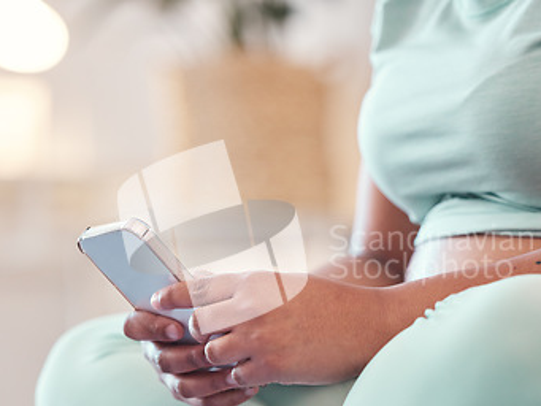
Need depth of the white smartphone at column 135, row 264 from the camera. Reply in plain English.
Its depth is about 31.6 inches.
